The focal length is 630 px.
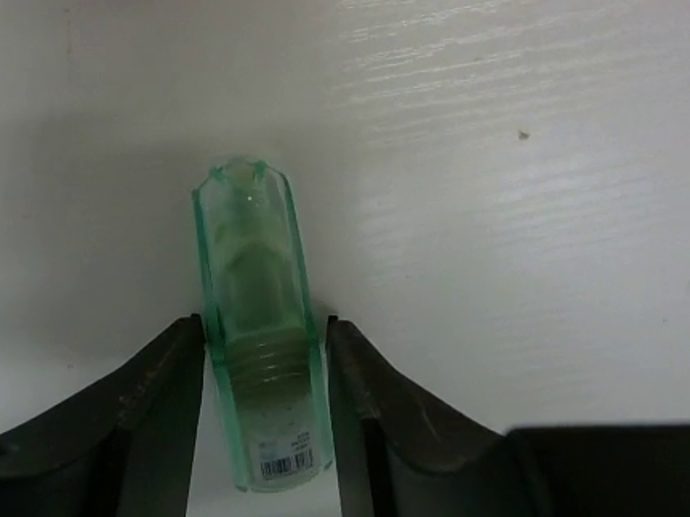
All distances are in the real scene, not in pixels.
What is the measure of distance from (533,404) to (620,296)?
3.6 cm

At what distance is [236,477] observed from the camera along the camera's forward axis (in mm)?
148

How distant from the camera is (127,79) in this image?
12.0 centimetres

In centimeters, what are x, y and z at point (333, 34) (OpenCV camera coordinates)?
(-0.2, -4.4, 12.2)

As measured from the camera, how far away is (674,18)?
130mm

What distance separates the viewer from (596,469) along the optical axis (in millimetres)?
34

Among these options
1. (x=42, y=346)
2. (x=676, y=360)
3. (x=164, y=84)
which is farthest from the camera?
(x=676, y=360)

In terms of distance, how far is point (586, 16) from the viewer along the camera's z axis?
0.128 m

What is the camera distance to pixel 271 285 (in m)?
0.130

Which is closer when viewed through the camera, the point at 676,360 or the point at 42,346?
the point at 42,346

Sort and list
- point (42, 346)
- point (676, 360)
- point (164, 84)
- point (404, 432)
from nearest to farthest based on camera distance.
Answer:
1. point (404, 432)
2. point (164, 84)
3. point (42, 346)
4. point (676, 360)

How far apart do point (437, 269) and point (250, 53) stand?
6.5 cm

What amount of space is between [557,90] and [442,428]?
0.083 metres

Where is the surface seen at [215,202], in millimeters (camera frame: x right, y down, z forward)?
(-27, -12, 128)

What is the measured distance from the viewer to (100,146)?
0.412 feet

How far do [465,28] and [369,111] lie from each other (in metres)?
0.025

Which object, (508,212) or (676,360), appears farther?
(676,360)

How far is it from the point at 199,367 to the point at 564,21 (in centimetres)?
10.4

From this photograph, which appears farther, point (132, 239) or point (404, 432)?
point (132, 239)

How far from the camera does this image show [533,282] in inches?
6.07

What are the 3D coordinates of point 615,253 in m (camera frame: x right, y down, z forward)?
(0.064, -0.001, 0.153)

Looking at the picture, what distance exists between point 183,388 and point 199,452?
5.1cm

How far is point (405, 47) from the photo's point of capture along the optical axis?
12.6 cm
